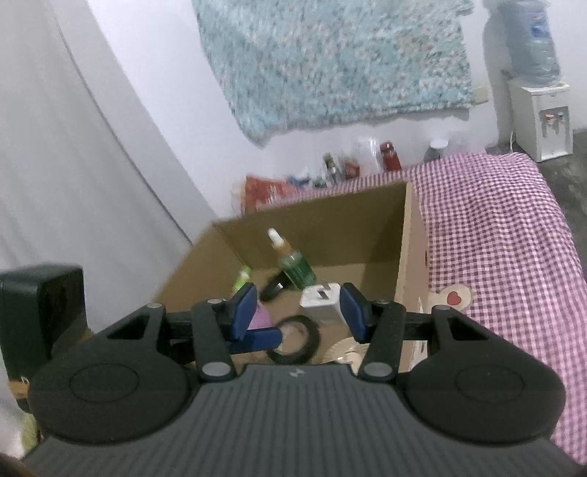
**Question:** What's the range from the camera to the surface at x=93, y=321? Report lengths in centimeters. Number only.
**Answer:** 93.6

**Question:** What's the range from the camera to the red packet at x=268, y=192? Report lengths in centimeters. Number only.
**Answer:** 127.0

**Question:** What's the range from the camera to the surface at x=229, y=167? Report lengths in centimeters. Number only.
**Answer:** 134.2

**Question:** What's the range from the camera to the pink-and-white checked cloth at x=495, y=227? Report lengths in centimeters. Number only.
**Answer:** 27.8

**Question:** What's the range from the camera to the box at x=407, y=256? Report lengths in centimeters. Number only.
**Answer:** 20.0

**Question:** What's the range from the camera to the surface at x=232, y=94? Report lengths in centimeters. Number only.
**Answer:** 140.2

